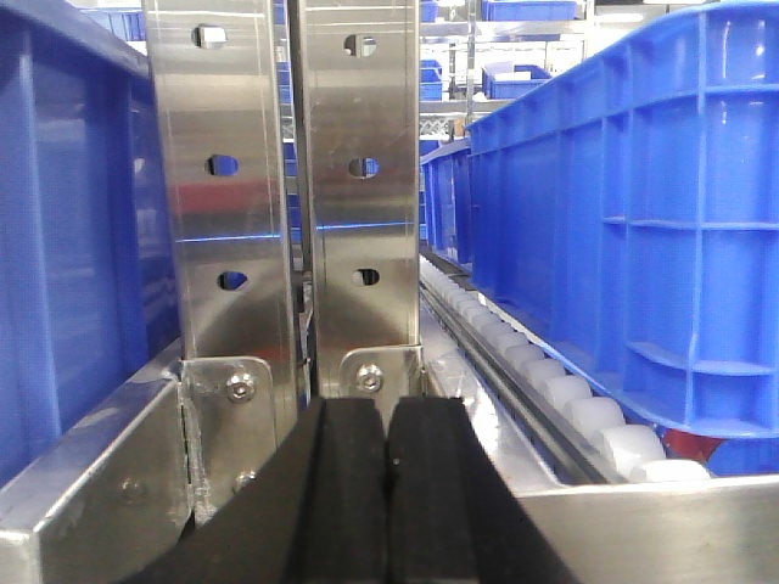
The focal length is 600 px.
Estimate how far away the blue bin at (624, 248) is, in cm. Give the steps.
Physical size ≈ 16.4 cm
Endpoints: (624, 39), (624, 403)
Apparent size = 403 − 39 = 364 px
Depth = focal length × physical size ÷ apparent size = 600 × 16.4 ÷ 364 = 27.0 cm
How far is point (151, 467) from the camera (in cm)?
24.0
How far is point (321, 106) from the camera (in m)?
0.24
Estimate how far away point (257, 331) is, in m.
0.26
